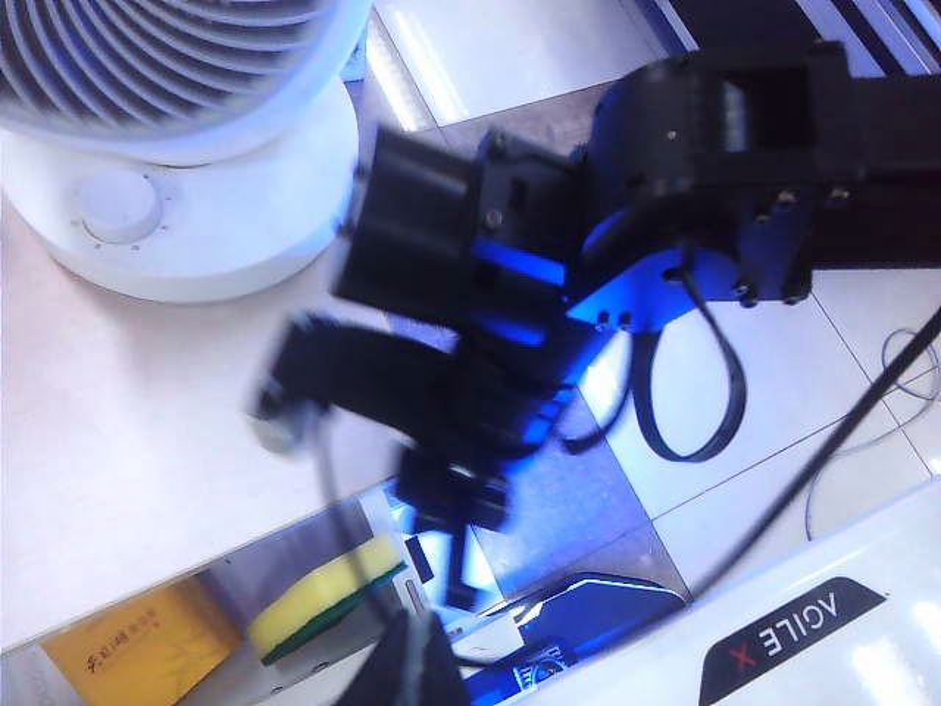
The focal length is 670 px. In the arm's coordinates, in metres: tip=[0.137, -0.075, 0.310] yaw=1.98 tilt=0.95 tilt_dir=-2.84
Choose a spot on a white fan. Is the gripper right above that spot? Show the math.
White fan: at (191, 147)
Spot straight below the gripper: (377, 651)
Gap right in the image ≈ -0.098 m
Gap up in the image ≈ 0.192 m
Image right, in the arm's axes = (cos(yaw), sin(yaw)) = (cos(1.98), sin(1.98)) = (-0.398, 0.917)
Image up, in the arm's axes = (-sin(yaw), cos(yaw)) = (-0.917, -0.398)
Move = gap right × image right + gap up × image up = -0.098 × (-0.398, 0.917) + 0.192 × (-0.917, -0.398) = (-0.137, -0.166) m
Goal = tip + move = (0.137, -0.075) + (-0.137, -0.166) = (0.000, -0.241) m
Distance to move = √((-0.137)² + (-0.166)²) = 0.215 m
Lined up (within 0.02 m)? 0.215 ≥ 0.02, so no
